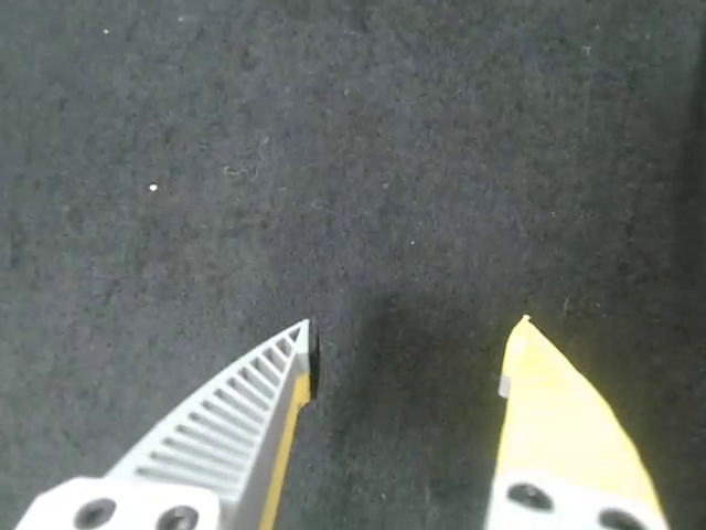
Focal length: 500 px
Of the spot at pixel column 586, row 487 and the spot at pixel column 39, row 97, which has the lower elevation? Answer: spot at pixel column 39, row 97
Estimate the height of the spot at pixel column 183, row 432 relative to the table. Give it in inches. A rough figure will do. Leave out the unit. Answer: 2
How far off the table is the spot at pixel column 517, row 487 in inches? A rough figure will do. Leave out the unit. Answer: 3
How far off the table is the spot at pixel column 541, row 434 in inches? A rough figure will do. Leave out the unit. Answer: 2
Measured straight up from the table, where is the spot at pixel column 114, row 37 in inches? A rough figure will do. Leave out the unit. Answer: 0
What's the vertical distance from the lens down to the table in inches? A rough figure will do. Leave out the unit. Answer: 6
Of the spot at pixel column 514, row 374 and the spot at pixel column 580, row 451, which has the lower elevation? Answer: spot at pixel column 514, row 374
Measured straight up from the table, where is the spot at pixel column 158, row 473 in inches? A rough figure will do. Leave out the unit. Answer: 3
